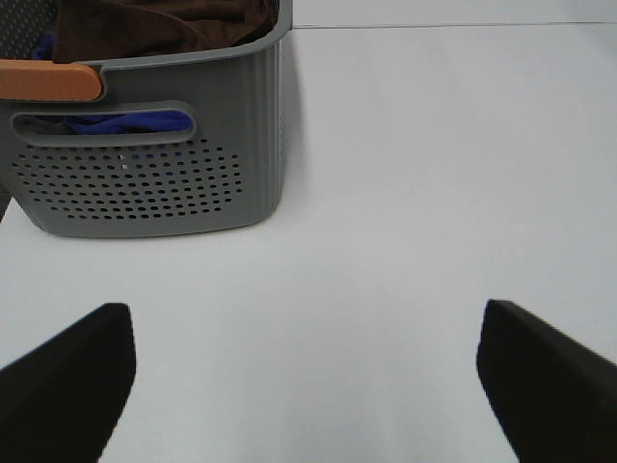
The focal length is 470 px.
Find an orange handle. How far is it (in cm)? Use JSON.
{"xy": [47, 82], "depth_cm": 29.2}
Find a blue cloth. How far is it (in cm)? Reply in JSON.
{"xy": [124, 123], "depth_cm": 34.9}
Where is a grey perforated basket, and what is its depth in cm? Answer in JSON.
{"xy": [145, 173], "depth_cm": 37.1}
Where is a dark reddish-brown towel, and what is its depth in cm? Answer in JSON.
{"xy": [164, 20], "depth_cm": 44.7}
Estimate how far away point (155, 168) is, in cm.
36.8
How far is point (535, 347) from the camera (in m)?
0.096
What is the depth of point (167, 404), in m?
0.349
